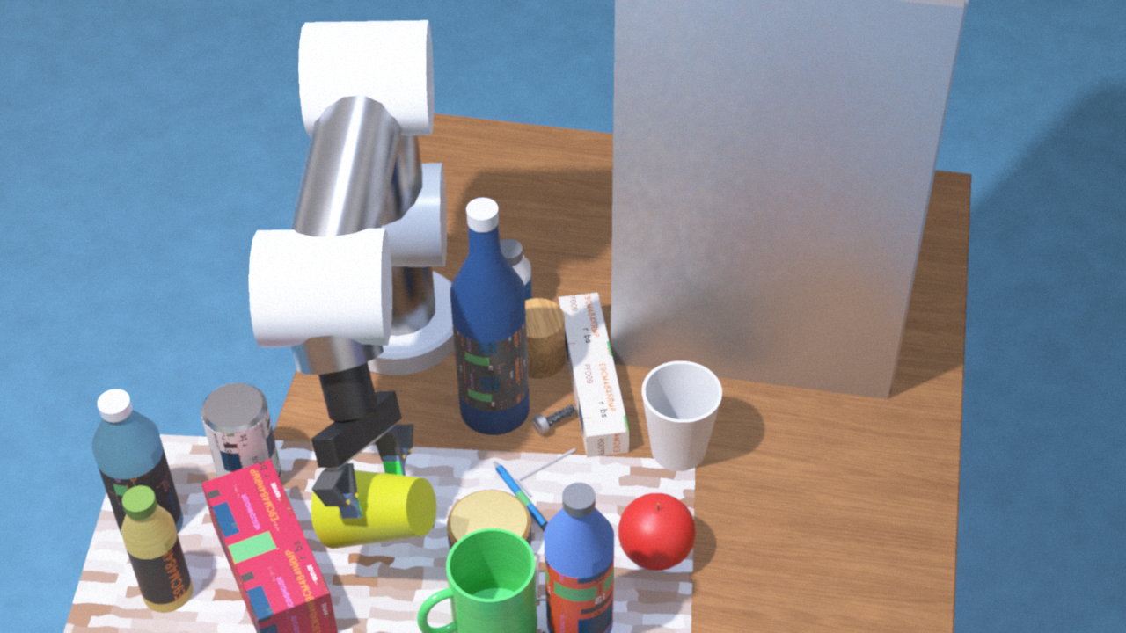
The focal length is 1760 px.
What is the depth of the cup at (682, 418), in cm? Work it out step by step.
Actual size ≈ 11.5 cm
Edges: (682, 361), (682, 470)
Size in pixels = 470 - 361 = 109 px
Distance = focal length × actual size / size in pixels = 1760 × 11.5 / 109 = 185.7 cm
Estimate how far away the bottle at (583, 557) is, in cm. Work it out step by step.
Actual size ≈ 6.3 cm
Edges: (544, 557), (613, 557)
Size in pixels = 613 - 544 = 69 px
Distance = focal length × actual size / size in pixels = 1760 × 6.3 / 69 = 160.7 cm
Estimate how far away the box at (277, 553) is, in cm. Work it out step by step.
Actual size ≈ 7.6 cm
Edges: (232, 572), (307, 542)
Size in pixels = √((307 - 232)² + (572 - 542)²) = 81 px
Distance = focal length × actual size / size in pixels = 1760 × 7.6 / 81 = 165.1 cm
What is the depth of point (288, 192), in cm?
322.8
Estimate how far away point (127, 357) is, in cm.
296.0
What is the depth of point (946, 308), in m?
2.006
